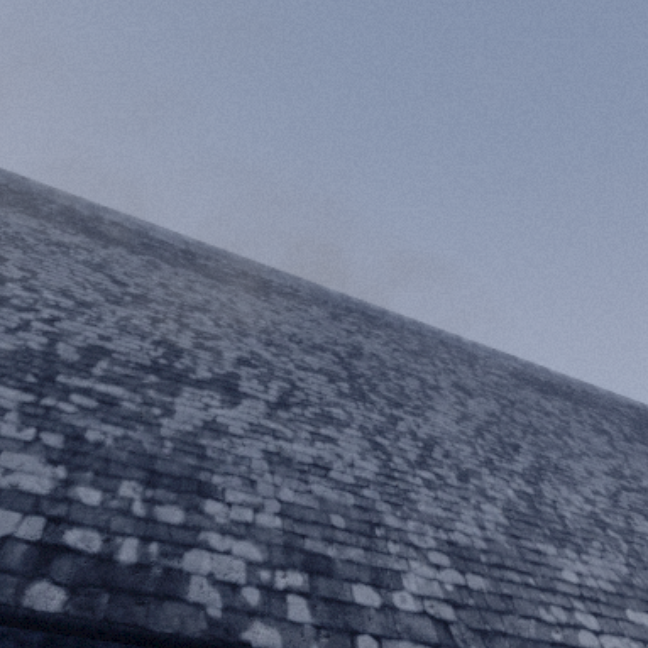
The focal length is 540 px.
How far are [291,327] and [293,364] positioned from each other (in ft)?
4.90

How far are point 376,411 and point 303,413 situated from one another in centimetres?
161

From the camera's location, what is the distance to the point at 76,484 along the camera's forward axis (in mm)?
5590

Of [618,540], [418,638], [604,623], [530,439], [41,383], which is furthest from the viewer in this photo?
[530,439]

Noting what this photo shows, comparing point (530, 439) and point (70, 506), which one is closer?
point (70, 506)

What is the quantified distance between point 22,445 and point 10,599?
179 cm

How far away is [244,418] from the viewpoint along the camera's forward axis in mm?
7773

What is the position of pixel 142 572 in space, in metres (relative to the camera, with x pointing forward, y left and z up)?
(5.10, 1.77, -2.44)

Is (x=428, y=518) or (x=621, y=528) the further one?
(x=621, y=528)

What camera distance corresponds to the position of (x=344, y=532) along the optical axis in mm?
6737

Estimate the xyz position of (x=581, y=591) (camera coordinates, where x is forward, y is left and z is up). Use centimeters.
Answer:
(784, -372, -391)

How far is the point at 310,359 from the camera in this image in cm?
1024

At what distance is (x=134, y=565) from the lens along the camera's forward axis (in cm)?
512

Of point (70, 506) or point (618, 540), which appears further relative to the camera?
point (618, 540)

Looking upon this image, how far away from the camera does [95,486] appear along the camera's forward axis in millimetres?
5674

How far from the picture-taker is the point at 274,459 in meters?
7.29

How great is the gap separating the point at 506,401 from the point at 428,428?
11.4 feet

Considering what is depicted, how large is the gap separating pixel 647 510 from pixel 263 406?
819 centimetres

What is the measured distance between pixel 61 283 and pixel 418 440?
6.59 metres

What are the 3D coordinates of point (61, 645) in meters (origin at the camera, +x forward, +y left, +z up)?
(4.56, 2.32, -2.85)

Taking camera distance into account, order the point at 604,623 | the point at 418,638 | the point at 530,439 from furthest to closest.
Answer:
the point at 530,439
the point at 604,623
the point at 418,638

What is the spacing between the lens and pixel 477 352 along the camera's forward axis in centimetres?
1449

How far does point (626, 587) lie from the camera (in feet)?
27.6
